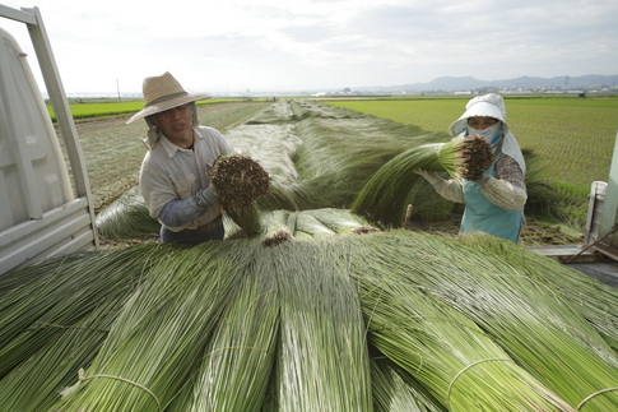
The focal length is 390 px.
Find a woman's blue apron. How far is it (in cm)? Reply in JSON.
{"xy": [488, 213], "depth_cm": 199.6}
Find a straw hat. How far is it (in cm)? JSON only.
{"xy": [163, 96], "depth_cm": 184.7}
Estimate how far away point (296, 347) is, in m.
1.241
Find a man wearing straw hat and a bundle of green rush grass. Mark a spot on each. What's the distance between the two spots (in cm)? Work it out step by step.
Man wearing straw hat: pixel (180, 163), depth ~ 186.3 cm
Bundle of green rush grass: pixel (404, 176), depth ~ 233.3 cm
Gap across the image ~ 118.1 cm
Depth gap = 233.3 - 186.3 = 47.0 cm
Distance = sqrt(gap across the image**2 + depth gap**2) = sqrt(118.1**2 + 47.0**2) = 127.1 cm
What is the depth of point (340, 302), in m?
1.378
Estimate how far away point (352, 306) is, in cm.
136.7
